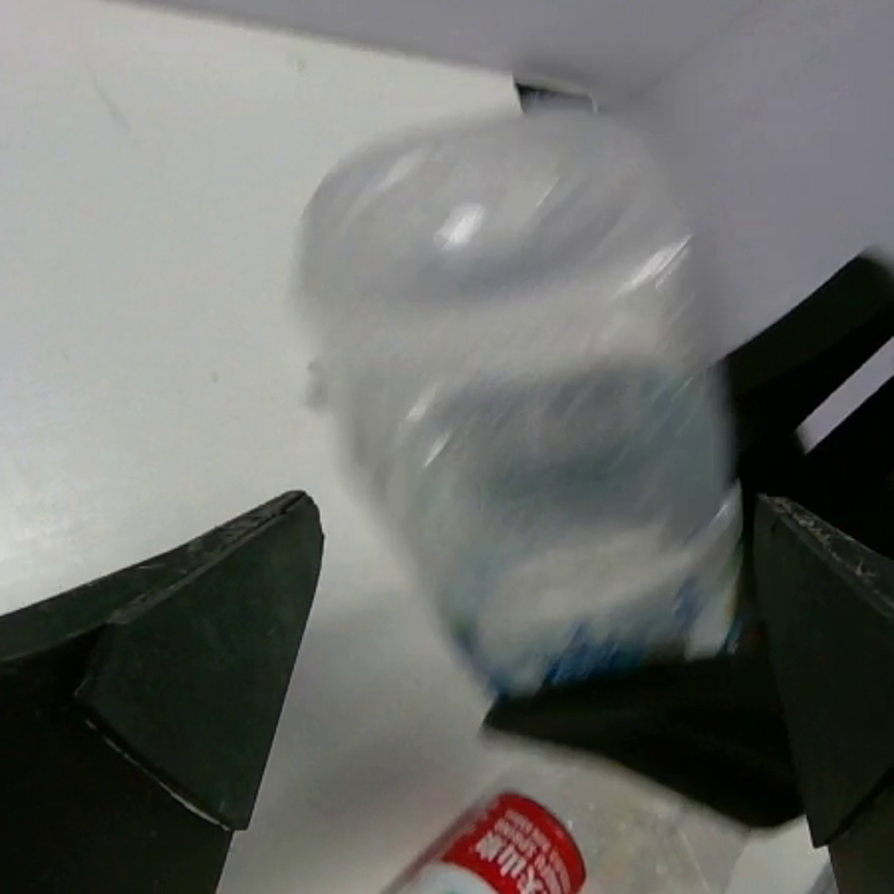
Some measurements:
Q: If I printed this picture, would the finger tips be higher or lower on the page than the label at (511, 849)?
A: higher
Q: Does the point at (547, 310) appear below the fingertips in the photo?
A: no
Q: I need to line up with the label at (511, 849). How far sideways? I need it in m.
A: left: 0.018 metres
